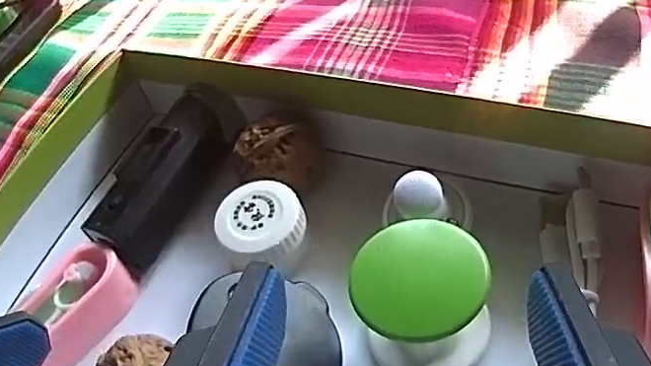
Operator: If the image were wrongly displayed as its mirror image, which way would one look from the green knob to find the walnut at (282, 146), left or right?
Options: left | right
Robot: right
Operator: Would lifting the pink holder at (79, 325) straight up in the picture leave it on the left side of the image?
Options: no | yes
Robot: yes
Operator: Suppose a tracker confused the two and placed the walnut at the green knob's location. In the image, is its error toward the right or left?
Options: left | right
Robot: right
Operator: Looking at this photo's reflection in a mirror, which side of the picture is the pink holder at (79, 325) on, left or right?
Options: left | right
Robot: right
